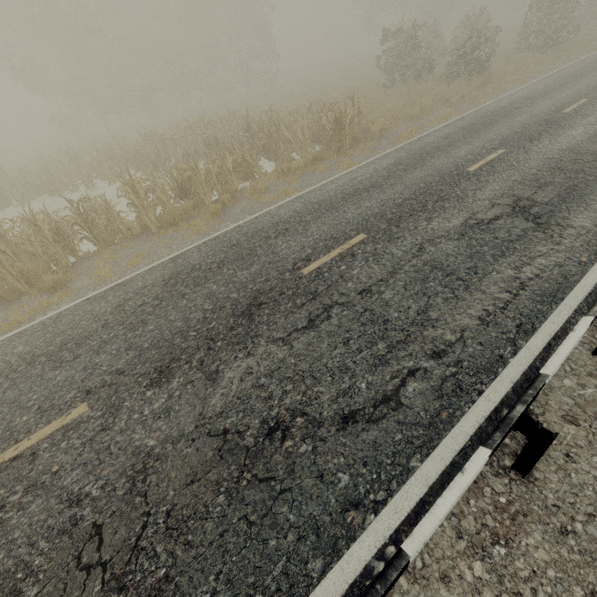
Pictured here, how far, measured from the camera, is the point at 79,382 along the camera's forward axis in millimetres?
4738

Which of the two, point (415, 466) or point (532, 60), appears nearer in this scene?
point (415, 466)

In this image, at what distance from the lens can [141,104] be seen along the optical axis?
1204 inches

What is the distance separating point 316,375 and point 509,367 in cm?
242

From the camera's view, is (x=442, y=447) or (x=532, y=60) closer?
(x=442, y=447)

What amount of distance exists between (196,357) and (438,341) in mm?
3607

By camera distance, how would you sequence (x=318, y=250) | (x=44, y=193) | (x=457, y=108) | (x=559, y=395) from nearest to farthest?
(x=559, y=395)
(x=318, y=250)
(x=457, y=108)
(x=44, y=193)

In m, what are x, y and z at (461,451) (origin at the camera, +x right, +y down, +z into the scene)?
(1.71, 1.61, 3.14)

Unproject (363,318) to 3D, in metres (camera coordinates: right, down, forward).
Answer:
(1.02, 0.32, 4.69)

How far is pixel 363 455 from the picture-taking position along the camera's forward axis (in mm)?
3236

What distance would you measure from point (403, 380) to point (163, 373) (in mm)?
3476

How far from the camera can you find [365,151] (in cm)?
1203

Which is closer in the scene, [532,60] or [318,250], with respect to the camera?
[318,250]

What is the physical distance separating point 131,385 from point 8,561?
80.1 inches

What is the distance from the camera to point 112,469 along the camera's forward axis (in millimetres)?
3557

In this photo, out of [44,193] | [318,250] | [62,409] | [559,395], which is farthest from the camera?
[44,193]

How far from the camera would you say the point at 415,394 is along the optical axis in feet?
12.0

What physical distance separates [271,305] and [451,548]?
3.85 m

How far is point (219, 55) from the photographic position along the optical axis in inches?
1227

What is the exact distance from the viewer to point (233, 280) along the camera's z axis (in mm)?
6172

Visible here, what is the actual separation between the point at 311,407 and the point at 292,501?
102 centimetres

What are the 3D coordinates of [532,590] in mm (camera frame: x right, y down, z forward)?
(1891, 2359, 2416)
